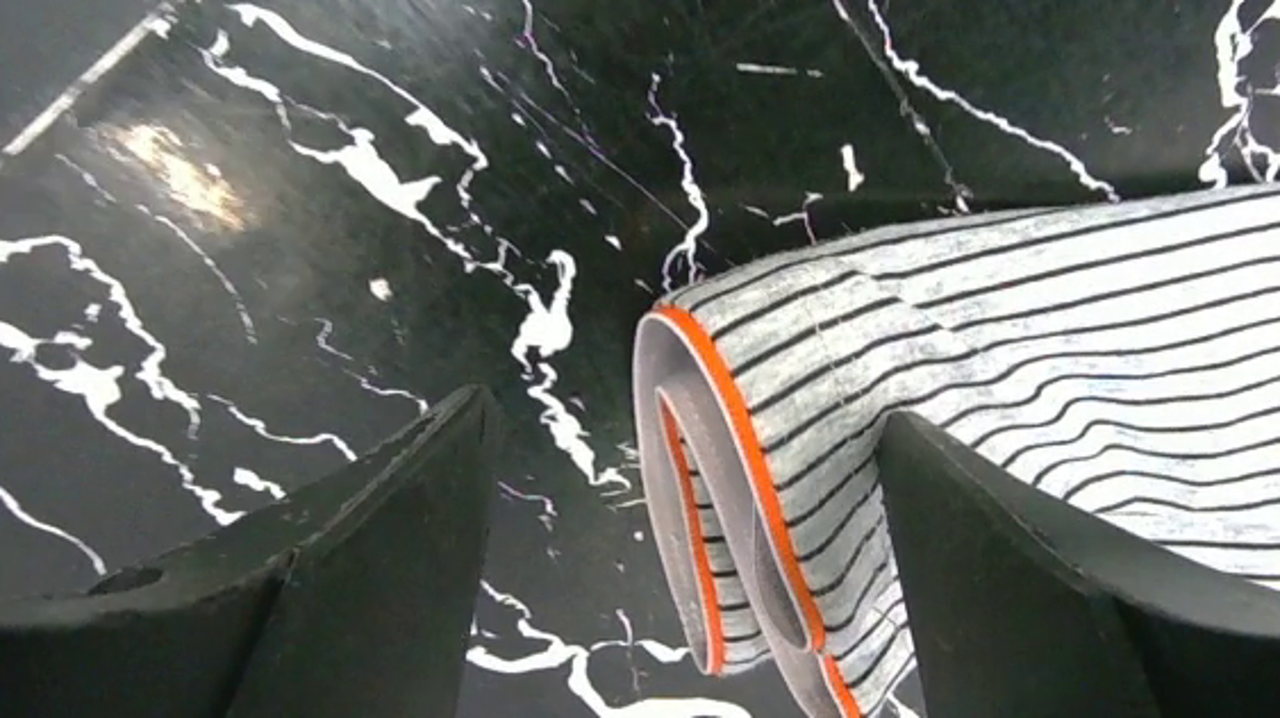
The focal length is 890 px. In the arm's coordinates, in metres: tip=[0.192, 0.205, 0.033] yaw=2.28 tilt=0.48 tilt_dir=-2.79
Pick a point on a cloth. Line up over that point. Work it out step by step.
Cloth: pixel (1183, 366)
Spot straight below the gripper: (678, 425)
Offset right in the picture: about 0.097 m
Offset up in the picture: about 0.000 m
Picture right, in the arm's axes = (cos(yaw), sin(yaw)) = (cos(2.28), sin(2.28)) = (-0.651, 0.759)
Picture up, in the arm's axes = (-sin(yaw), cos(yaw)) = (-0.759, -0.651)
Move = offset right * picture right + offset up * picture up = 0.097 * (-0.651, 0.759) + 0.000 * (-0.759, -0.651) = (-0.063, 0.074) m
Target = tip + move = (0.192, 0.205) + (-0.063, 0.074) = (0.129, 0.279) m
Distance to move = sqrt((-0.063)^2 + 0.074^2) = 0.097 m
Lined up before moving (within 0.02 m)? 0.097 >= 0.02, so no
